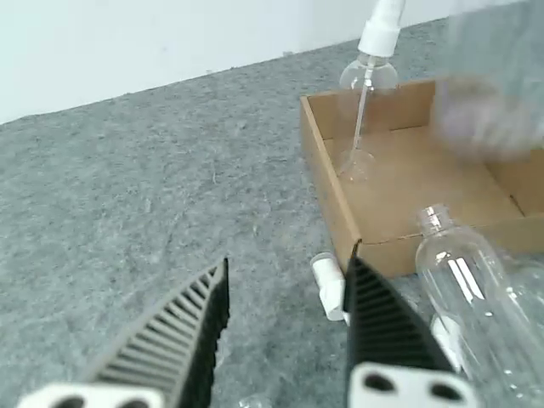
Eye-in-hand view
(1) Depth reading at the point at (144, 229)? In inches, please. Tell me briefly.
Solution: Somewhere near 11.4 in.
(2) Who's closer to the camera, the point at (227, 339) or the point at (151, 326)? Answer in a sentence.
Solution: The point at (151, 326) is closest.
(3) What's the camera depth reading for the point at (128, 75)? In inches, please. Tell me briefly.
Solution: 16.9 in or so.
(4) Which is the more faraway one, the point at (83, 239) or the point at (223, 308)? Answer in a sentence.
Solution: That would be the point at (83, 239).
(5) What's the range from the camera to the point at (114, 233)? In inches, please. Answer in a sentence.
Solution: Its depth is about 11.4 in.
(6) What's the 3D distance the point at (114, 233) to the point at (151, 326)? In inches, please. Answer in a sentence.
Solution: That's roughly 8.5 in.
